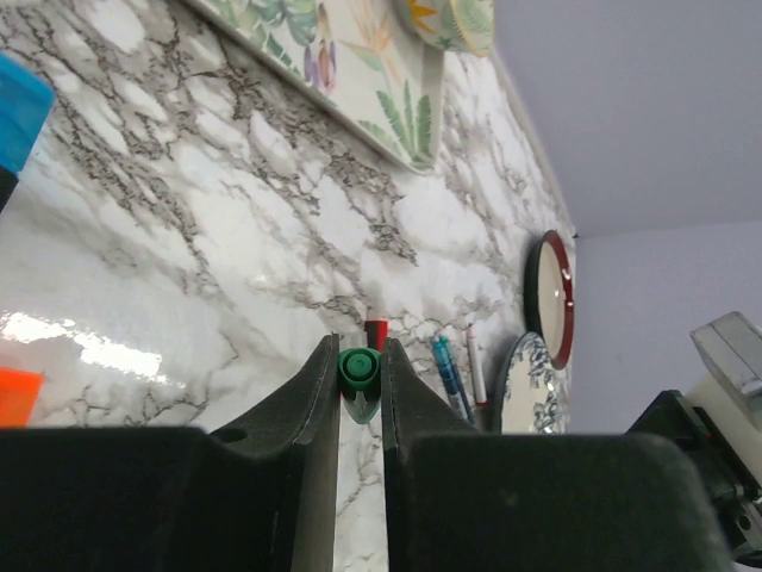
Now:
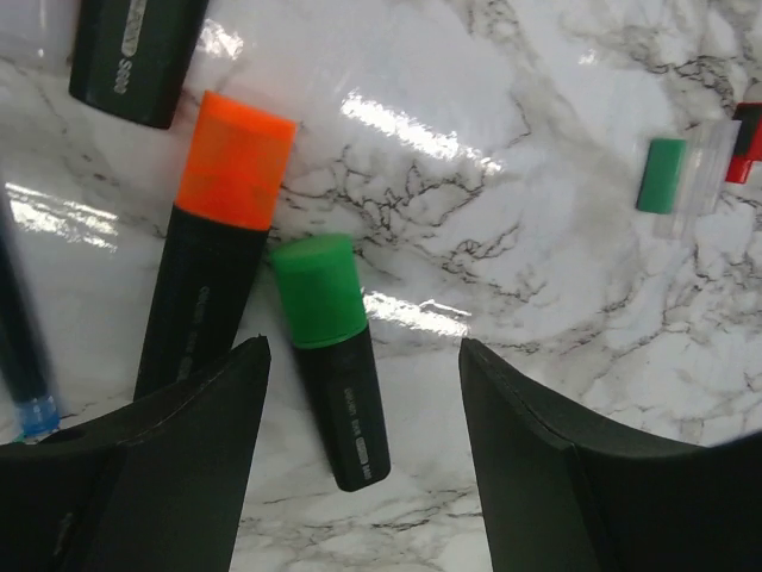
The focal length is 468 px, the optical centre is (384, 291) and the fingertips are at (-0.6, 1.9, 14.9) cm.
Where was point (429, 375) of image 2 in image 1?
out of view
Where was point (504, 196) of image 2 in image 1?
[225, 404]
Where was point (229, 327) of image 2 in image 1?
out of view
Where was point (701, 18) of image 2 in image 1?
[331, 275]
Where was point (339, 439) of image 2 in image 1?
out of view
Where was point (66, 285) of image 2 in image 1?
out of view
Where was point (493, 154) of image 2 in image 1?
[212, 374]
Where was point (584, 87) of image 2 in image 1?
[269, 321]
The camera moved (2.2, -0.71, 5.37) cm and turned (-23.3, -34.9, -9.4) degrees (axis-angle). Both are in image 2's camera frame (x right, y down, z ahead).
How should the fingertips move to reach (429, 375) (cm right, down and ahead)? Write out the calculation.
Same point in image 1: out of view, so can't triangulate
Depth by eye ≈ 19.6 cm
Right of the camera = (x - centre x) × depth / focal length = (429 - 384) × 19.6 / 468 = 1.9 cm
Down from the camera = (y - centre y) × depth / focal length = (375 - 291) × 19.6 / 468 = 3.5 cm
From the fingertips = (right, down, depth) - fingertips = (1.9, 3.5, 19.6) - (-0.6, 1.9, 14.9) = (2.5, 1.6, 4.7) cm
Between the fingers? no
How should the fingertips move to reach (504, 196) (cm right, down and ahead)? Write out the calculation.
Same point in image 1: (225, 404)
Lens distortion: small, but the shift is too small to rely on once the turn is undone
Depth by eye ≈ 17.7 cm
Right of the camera = (x - centre x) × depth / focal length = (504 - 384) × 17.7 / 468 = 4.5 cm
Down from the camera = (y - centre y) × depth / focal length = (196 - 291) × 17.7 / 468 = -3.6 cm
From the fingertips = (right, down, depth) - fingertips = (4.5, -3.6, 17.7) - (-0.6, 1.9, 14.9) = (5.1, -5.5, 2.8) cm
Between the fingers? no
